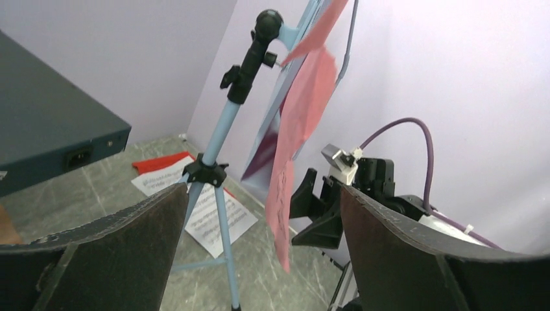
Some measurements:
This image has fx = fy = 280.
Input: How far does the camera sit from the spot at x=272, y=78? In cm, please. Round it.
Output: 83 centimeters
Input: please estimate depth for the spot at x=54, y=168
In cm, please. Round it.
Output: 28 centimeters
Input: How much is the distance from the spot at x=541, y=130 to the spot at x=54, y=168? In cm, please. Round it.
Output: 86 centimeters
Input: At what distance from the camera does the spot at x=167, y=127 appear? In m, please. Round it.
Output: 0.92 meters
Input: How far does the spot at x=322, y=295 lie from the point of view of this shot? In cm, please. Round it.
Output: 70 centimeters
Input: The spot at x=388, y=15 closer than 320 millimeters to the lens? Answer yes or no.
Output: No
